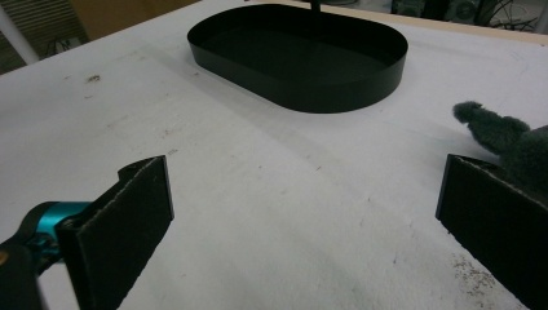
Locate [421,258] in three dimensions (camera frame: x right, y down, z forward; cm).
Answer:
(7.9, 5.6, 14.8)

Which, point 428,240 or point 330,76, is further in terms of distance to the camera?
point 330,76

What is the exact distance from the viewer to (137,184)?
7.1 centimetres

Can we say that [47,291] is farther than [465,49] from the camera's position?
No

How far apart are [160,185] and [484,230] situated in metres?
0.090

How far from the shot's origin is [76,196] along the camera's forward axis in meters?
0.220

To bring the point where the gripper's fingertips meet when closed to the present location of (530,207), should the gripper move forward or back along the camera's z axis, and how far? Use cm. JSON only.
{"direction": "back", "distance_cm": 5.2}

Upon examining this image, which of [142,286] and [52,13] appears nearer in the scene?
[142,286]

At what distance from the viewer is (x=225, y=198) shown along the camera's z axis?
0.198m

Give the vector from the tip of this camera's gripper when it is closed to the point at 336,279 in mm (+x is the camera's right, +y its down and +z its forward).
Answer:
(24, 59, 35)

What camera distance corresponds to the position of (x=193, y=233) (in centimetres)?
18.0

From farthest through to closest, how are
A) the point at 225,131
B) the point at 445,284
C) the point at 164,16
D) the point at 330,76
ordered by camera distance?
the point at 164,16 → the point at 330,76 → the point at 225,131 → the point at 445,284

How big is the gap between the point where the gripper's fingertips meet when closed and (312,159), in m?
0.103

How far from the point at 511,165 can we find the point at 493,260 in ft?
0.365

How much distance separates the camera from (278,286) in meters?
0.149

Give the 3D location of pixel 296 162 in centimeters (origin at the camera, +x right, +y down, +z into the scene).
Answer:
(1.7, 0.6, 21.4)

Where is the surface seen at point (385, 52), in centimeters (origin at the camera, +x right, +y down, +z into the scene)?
(12.5, -11.4, 31.3)

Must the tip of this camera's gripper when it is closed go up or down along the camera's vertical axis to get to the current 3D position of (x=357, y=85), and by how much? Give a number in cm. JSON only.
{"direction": "up", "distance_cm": 6.4}

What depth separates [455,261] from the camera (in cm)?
14.5

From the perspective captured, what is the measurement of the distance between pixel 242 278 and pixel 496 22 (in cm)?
210.0

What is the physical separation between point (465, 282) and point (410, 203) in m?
0.050

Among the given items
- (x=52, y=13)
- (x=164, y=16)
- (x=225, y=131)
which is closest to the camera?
(x=225, y=131)

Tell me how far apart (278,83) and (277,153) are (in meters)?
0.071

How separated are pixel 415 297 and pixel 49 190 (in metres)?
0.274

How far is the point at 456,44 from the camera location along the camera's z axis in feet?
1.037

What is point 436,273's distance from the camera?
0.468 ft

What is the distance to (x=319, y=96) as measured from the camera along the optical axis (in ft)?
0.794
